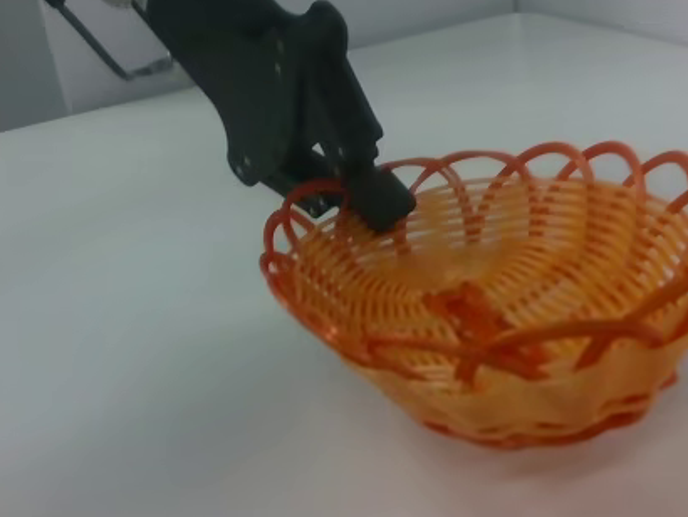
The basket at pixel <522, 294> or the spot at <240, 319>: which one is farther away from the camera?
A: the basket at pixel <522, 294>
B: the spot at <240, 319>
B
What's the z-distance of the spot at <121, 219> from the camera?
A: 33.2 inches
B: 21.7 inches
B
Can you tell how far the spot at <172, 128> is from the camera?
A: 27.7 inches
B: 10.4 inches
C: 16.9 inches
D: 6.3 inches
A
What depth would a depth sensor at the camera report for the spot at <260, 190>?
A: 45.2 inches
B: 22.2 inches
B
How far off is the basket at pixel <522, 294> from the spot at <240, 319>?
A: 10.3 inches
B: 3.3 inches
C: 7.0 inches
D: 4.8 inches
D
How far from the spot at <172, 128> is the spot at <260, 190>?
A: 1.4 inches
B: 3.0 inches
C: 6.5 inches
C
